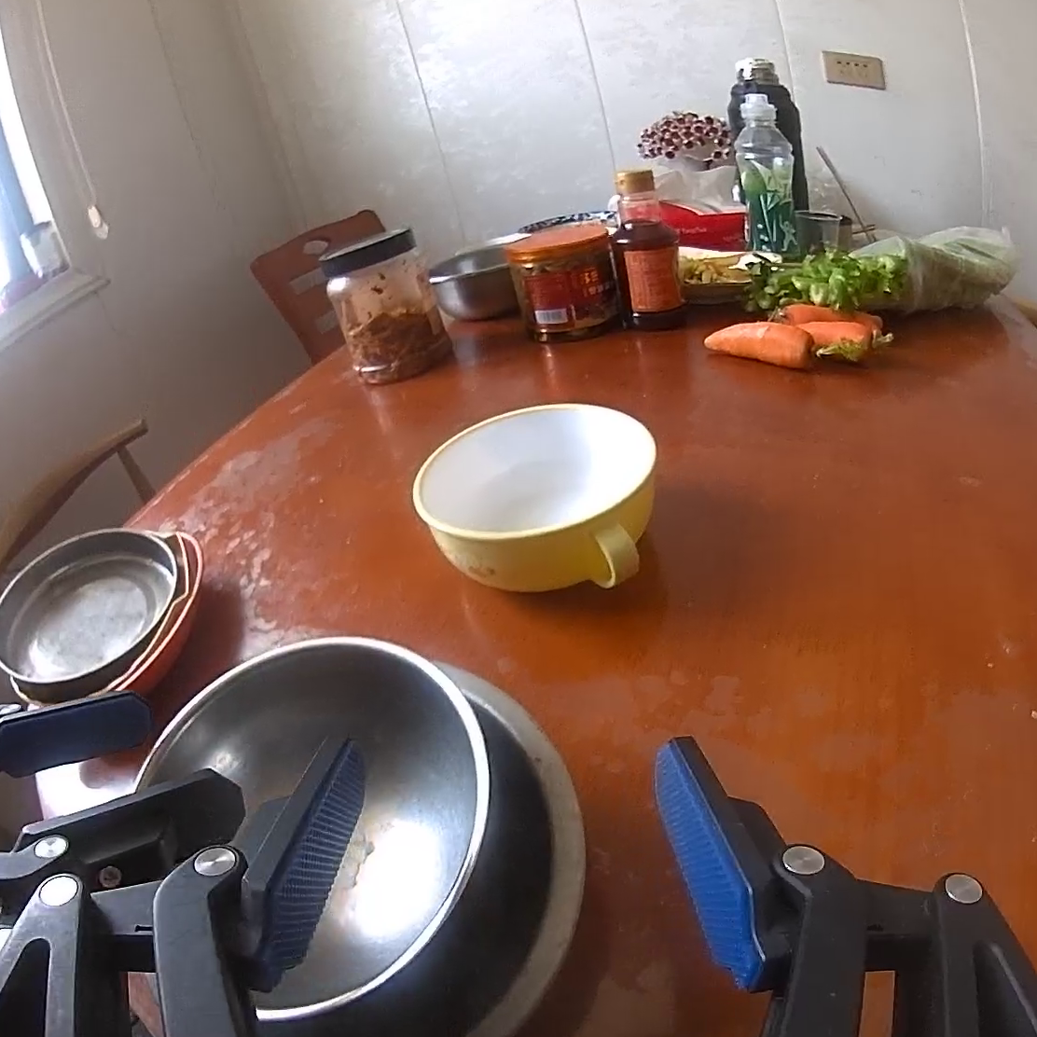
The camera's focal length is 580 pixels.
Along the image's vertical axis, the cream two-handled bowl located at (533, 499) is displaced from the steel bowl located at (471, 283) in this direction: down.
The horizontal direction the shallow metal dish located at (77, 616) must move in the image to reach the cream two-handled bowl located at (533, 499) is right.
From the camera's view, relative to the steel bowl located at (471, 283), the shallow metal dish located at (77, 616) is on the left.
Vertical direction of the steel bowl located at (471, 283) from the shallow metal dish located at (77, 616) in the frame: up
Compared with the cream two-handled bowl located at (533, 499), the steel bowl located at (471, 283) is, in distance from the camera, farther.
